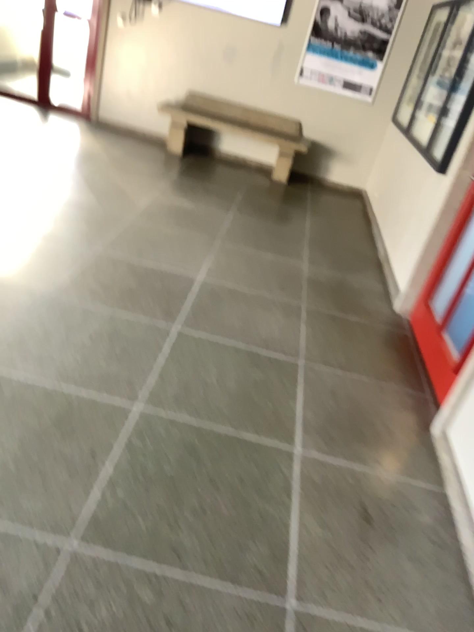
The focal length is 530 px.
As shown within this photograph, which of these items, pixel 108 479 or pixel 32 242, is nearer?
pixel 108 479

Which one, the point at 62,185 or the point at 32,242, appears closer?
the point at 32,242

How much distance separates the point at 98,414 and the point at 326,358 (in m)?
1.32

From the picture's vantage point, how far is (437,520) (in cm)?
205

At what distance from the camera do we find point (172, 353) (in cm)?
261

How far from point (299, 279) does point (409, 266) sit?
79 cm

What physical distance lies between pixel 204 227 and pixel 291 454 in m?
2.48

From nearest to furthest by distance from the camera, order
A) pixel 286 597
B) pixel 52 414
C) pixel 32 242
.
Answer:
pixel 286 597 < pixel 52 414 < pixel 32 242

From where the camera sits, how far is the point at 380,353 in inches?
123

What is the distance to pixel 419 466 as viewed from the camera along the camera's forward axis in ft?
7.54

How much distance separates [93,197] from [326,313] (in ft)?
7.08

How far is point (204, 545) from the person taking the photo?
5.65 feet

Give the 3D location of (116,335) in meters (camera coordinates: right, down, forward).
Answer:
(-0.60, 0.11, 2.63)

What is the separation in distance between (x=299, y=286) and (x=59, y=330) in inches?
67.6

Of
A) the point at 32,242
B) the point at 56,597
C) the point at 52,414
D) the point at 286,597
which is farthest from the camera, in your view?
the point at 32,242

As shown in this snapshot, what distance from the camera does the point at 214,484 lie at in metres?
1.96

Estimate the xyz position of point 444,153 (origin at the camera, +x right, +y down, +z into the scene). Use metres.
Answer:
(1.40, -1.10, 3.62)

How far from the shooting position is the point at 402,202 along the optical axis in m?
4.45

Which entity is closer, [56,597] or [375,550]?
[56,597]

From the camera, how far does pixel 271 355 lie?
2807mm

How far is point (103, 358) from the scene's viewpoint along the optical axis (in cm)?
245

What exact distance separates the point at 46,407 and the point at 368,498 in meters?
1.30

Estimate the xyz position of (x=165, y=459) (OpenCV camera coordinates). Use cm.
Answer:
(-27, 55, 200)
